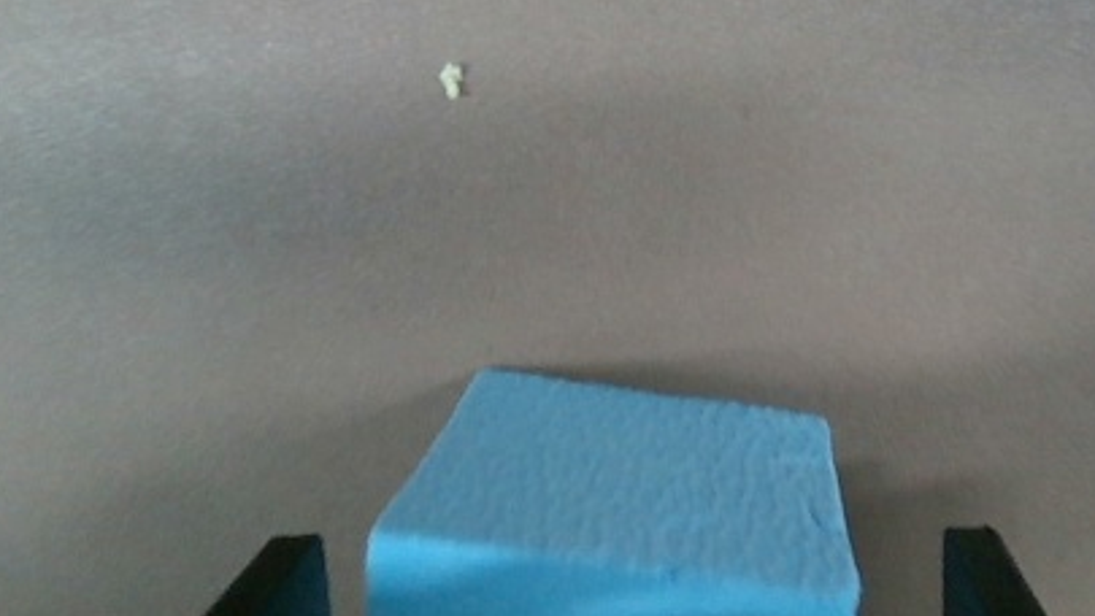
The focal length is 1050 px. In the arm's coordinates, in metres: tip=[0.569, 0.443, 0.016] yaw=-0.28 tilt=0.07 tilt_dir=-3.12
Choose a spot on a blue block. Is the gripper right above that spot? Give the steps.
Blue block: pixel (615, 601)
Going straight down, the gripper lands at: (638, 552)
Gap right in the image ~ 0.003 m
Gap up in the image ~ 0.015 m, after correcting for the viewing angle (in raw pixels, the point is below the landing spot)
Image right, in the arm's axes = (cos(yaw), sin(yaw)) = (cos(-0.28), sin(-0.28)) = (0.961, -0.276)
Image up, in the arm's axes = (-sin(yaw), cos(yaw)) = (0.276, 0.961)
Move = gap right * image right + gap up * image up = 0.003 * (0.961, -0.276) + 0.015 * (0.276, 0.961) = (0.007, 0.014) m
New position = tip + move = (0.569, 0.443) + (0.007, 0.014) = (0.576, 0.457) m
Length of the move = sqrt(0.007**2 + 0.014**2) = 0.016 m
Lined up (within 0.02 m)? 0.016 < 0.02, so yes
